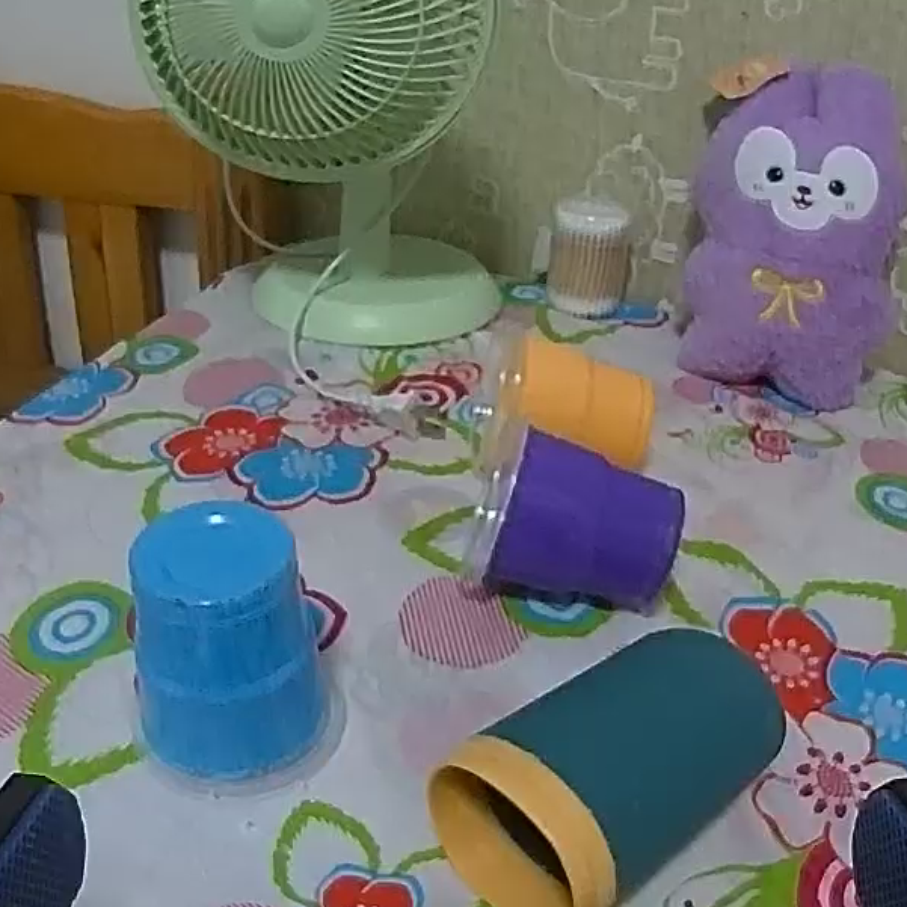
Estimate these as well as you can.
(1) Hauling the blue cup near (x=218, y=601) over to the purple cup near (x=562, y=525), which side of the blue cup near (x=218, y=601) is the trailing side, left or right?
Solution: left
(2) If a person described the purple cup near (x=562, y=525) as being to the left of the blue cup near (x=218, y=601) here, did they make an error?
Solution: yes
(3) If an editor dragged the two together until they overlapped, respecting occlusion by depth, which of the orange cup near (x=545, y=382) or the blue cup near (x=218, y=601) would get covered?
Solution: the orange cup
(4) Scrolling through this picture from its lower end, which of the purple cup near (x=562, y=525) or the orange cup near (x=545, y=382) do you come across first?
Solution: the purple cup
